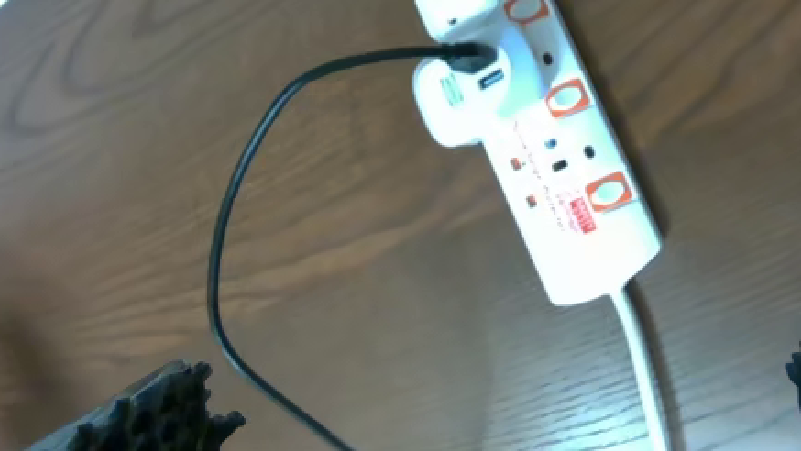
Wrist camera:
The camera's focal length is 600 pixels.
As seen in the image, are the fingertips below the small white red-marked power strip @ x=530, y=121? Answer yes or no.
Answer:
Yes
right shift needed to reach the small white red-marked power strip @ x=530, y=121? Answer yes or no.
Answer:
Yes
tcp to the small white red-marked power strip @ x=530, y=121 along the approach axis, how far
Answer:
~236 mm
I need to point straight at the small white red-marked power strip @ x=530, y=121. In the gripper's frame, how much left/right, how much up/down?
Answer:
Right: 26 mm, then down: 39 mm
